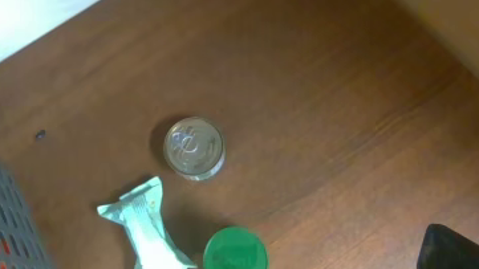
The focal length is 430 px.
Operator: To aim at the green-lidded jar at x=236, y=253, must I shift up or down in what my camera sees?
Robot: down
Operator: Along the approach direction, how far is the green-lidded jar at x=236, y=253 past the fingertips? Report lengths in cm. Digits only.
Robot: 25.5
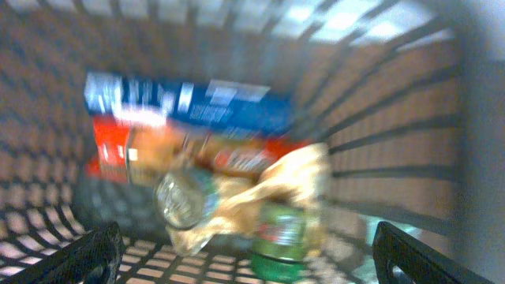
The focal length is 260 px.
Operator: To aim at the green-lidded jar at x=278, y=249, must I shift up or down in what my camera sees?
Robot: down
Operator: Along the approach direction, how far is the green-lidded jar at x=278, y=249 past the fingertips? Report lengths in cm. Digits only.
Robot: 13.5
